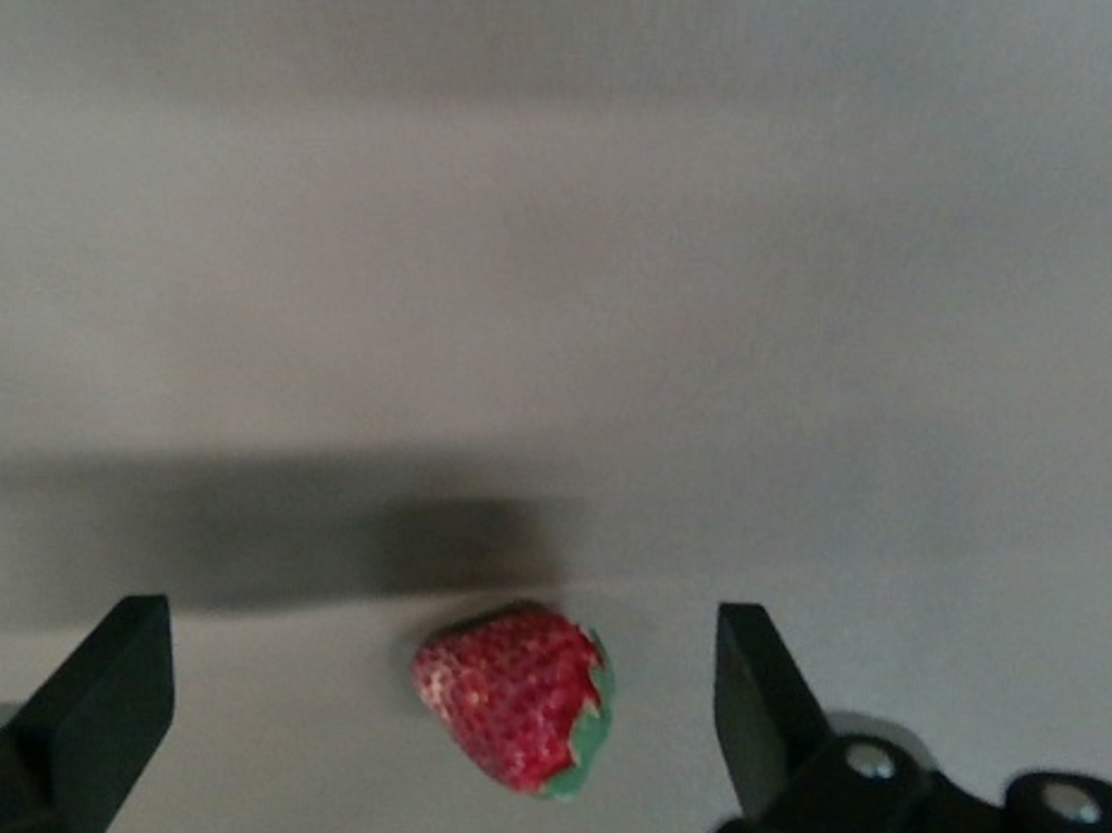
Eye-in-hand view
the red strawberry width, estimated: 3.7 cm
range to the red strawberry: 16.5 cm
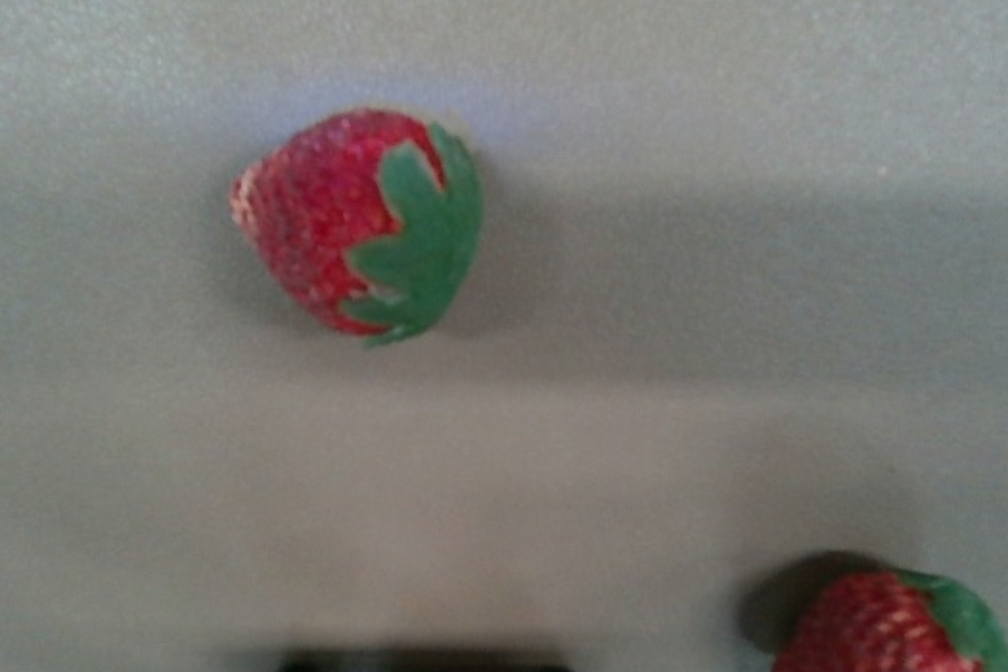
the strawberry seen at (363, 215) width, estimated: 3.1 cm
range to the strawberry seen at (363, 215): 9.2 cm
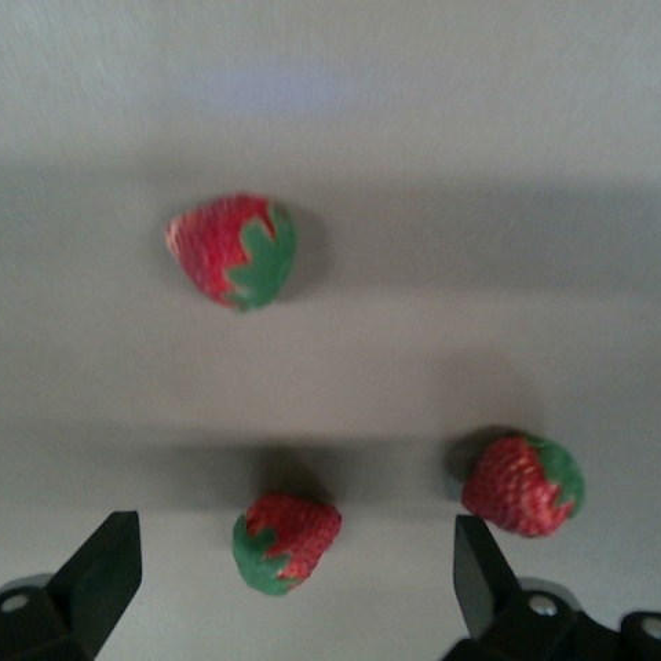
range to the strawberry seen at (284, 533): 17.0 cm
